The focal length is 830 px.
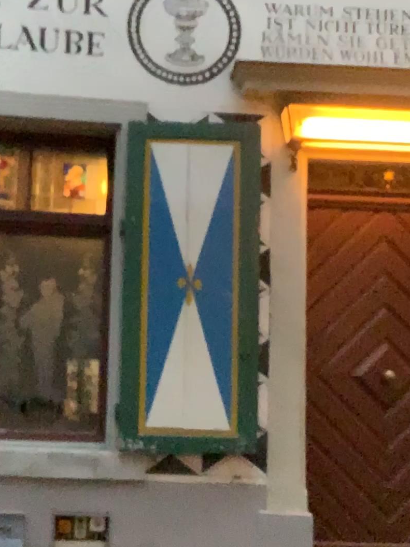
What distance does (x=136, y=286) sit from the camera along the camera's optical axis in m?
4.75

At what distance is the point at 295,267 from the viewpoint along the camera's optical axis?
16.4 feet

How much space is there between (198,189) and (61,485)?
186cm

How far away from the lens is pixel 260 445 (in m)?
4.78

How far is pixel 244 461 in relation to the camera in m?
4.73

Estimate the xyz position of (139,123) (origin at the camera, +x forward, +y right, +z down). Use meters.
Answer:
(4.92, -0.39, -0.89)

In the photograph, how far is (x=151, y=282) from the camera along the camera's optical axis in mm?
4714

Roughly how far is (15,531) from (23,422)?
2.08ft

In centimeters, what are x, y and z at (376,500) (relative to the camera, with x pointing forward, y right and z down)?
(494, 101, 134)

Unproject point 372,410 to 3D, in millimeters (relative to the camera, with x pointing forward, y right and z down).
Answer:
(5022, 999, 820)

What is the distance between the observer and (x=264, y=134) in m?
5.00

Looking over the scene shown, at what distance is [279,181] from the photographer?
5.02m

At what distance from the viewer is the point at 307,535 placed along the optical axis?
4.72 metres

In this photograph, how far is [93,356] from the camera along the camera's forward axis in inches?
194
